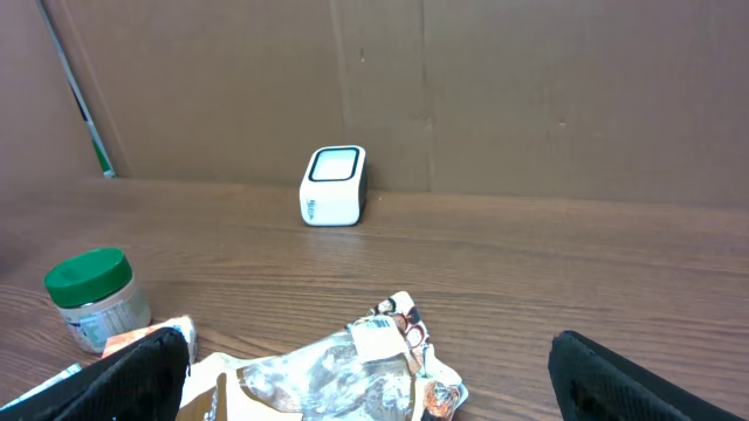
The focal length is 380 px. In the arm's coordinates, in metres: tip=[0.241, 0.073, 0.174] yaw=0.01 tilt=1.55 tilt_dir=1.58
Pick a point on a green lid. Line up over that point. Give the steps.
Green lid: pixel (91, 275)
Going straight down, the gripper lands: below the picture
Gap right in the picture ≈ -0.268 m
Gap up in the picture ≈ 0.213 m
Picture right, in the arm's axes = (cos(yaw), sin(yaw)) = (cos(0.01), sin(0.01)) = (1.000, 0.010)
Picture up, in the arm's axes = (-sin(yaw), cos(yaw)) = (-0.010, 1.000)
Move = gap right · picture right + gap up · picture up = -0.268 · (1.000, 0.010) + 0.213 · (-0.010, 1.000) = (-0.270, 0.210) m
Goal = tip + move = (0.241, 0.073) + (-0.270, 0.210) = (-0.029, 0.283) m
Distance to move = √((-0.270)² + 0.210²) = 0.342 m
Already lined up (within 0.02 m)? 0.342 ≥ 0.02, so no
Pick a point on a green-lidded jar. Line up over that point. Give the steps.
Green-lidded jar: pixel (100, 299)
Going straight down, the gripper lands: below the picture
Gap right in the picture ≈ -0.263 m
Gap up in the picture ≈ 0.205 m
Picture right, in the arm's axes = (cos(yaw), sin(yaw)) = (cos(0.01), sin(0.01)) = (1.000, 0.010)
Picture up, in the arm's axes = (-sin(yaw), cos(yaw)) = (-0.010, 1.000)
Move = gap right · picture right + gap up · picture up = -0.263 · (1.000, 0.010) + 0.205 · (-0.010, 1.000) = (-0.265, 0.202) m
Goal = tip + move = (0.241, 0.073) + (-0.265, 0.202) = (-0.024, 0.275) m
Distance to move = √((-0.265)² + 0.202²) = 0.333 m
Already lined up (within 0.02 m)? 0.333 ≥ 0.02, so no
